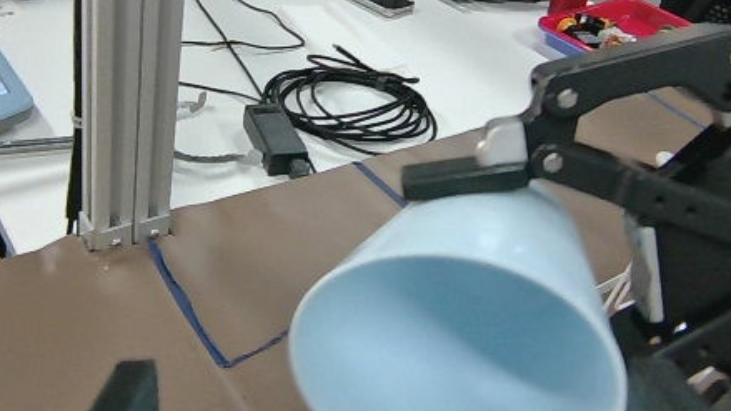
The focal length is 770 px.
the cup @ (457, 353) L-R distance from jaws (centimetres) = 2.2 right
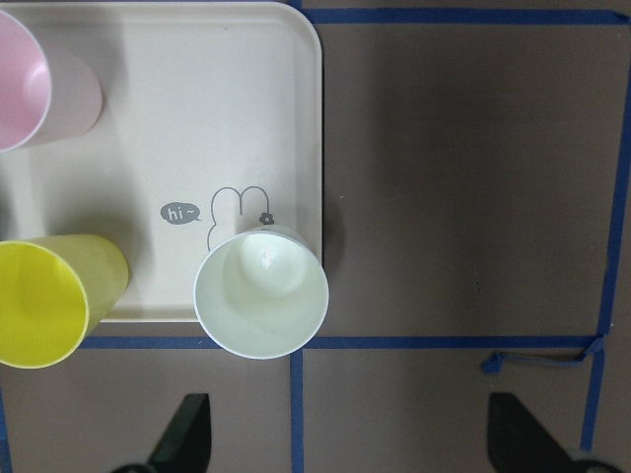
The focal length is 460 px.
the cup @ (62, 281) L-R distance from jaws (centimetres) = 19.4 left
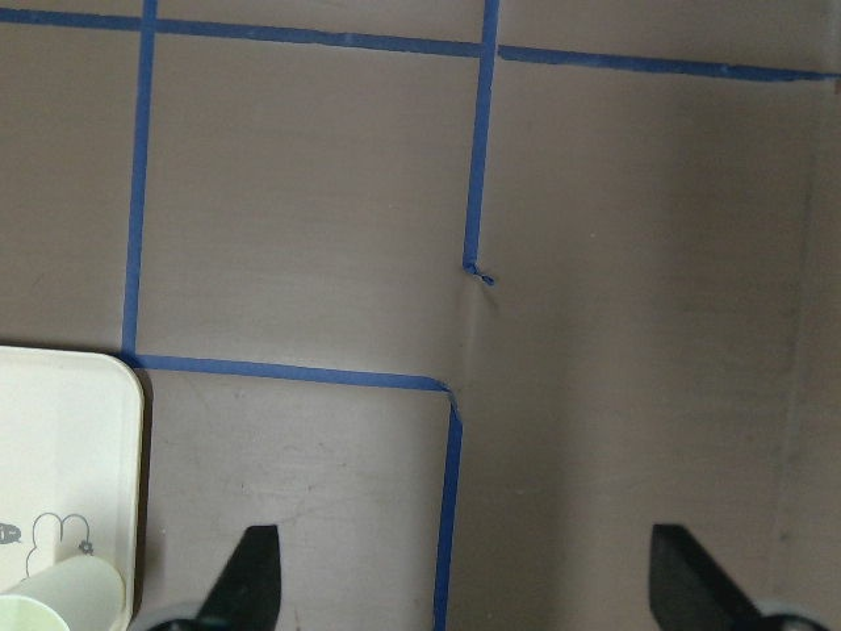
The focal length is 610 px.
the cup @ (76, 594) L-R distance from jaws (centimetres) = 23.9 left
